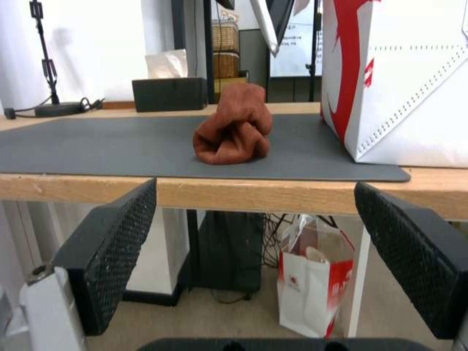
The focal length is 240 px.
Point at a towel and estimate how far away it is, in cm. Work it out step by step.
Pixel: (231, 137)
Opposite edges: (202, 123), (271, 123)
Span in pixels = 271 − 202 = 69 px
Real span ≈ 9.2 cm
Distance from the camera = focal length × real span / span in pixels = 240 × 9.2 / 69 = 32.0 cm
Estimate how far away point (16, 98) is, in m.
1.008
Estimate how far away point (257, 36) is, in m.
2.630
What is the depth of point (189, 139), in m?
0.428
